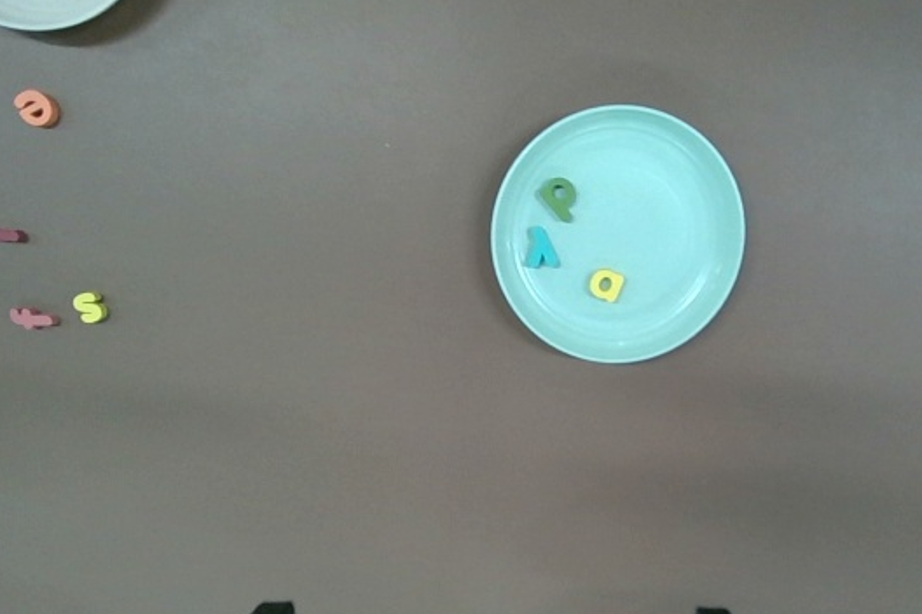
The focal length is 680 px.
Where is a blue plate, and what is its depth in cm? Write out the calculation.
Position in the image: (655, 211)
Opposite edges: (617, 105), (617, 361)
Apparent span = 361 − 105 = 256 px
True span ≈ 19.9 cm
Depth = focal length × true span / apparent span = 680 × 19.9 / 256 = 52.9 cm
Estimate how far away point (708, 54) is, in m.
0.52
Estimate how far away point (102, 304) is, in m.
0.56
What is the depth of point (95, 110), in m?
0.52
